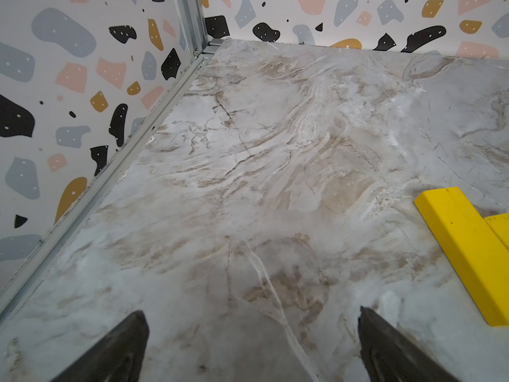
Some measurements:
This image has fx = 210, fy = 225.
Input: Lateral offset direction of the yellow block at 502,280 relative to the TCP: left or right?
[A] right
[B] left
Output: [A]
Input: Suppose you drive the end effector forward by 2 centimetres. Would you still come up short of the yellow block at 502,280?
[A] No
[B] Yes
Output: [B]
